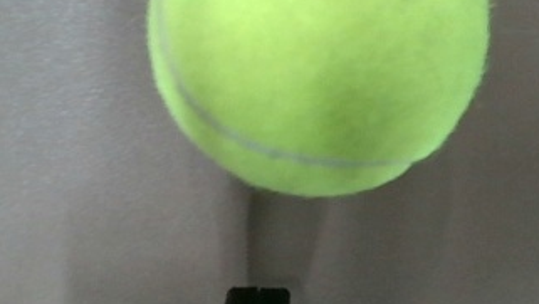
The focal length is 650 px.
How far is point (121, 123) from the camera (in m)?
0.153
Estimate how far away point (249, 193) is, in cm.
15.8
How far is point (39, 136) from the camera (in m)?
0.152
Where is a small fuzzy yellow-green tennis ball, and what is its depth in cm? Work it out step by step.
Pixel: (319, 12)
Opposite edges: (148, 25), (487, 25)
Apparent size = 487 - 148 = 339 px
True size ≈ 5.9 cm
Distance from the camera = focal length * true size / apparent size = 650 * 5.9 / 339 = 11.3 cm
